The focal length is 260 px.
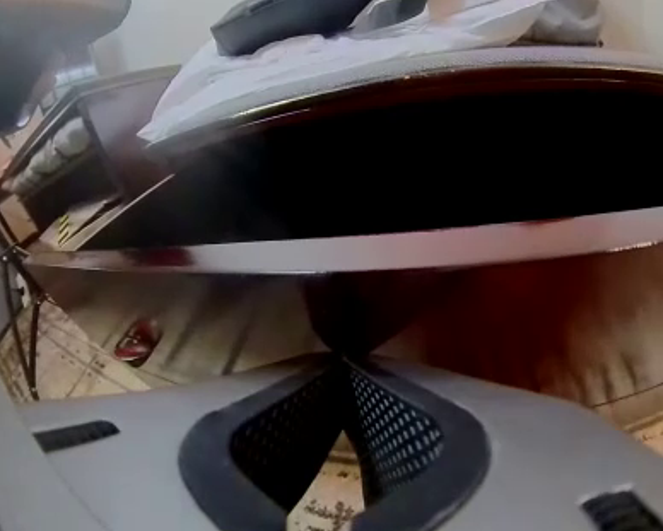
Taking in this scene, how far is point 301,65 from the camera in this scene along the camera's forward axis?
31.8 centimetres

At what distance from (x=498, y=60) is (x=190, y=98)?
55.8 centimetres

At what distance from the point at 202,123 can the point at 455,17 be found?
390mm

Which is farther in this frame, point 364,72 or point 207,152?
point 207,152

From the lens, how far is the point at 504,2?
7.53 inches

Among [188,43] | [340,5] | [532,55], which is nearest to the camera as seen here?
[532,55]

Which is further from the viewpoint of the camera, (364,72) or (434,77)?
(364,72)

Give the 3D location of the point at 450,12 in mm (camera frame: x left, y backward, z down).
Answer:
(-167, -233, -345)

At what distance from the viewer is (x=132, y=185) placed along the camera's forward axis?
28.10 inches

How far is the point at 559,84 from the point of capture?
6.70 inches

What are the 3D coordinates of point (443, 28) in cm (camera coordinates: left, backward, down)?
(-15.6, -24.6, -32.3)

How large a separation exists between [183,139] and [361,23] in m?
0.341

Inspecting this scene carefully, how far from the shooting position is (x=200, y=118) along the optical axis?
0.325 m

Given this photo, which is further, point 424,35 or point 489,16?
point 424,35

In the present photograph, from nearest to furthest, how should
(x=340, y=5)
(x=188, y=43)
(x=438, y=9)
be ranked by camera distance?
(x=438, y=9), (x=340, y=5), (x=188, y=43)

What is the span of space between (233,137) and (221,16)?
0.768m

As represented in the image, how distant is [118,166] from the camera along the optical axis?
2.128 ft

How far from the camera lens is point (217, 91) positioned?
384mm

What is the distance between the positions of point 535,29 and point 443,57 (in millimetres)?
314

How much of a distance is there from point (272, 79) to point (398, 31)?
0.686 feet

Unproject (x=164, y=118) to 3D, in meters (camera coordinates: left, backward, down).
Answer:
(0.371, -0.450, -0.307)

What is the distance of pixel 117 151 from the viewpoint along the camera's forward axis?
0.616 meters

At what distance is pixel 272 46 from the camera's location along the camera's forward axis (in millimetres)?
387
